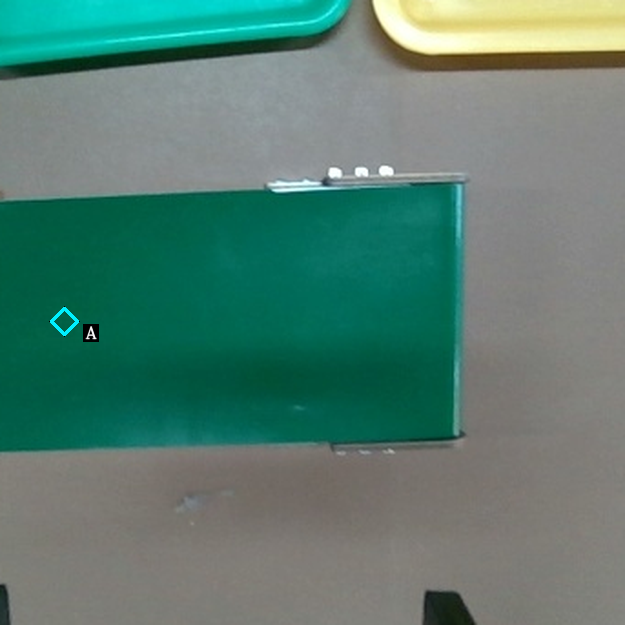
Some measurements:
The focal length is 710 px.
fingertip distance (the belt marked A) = 277 mm
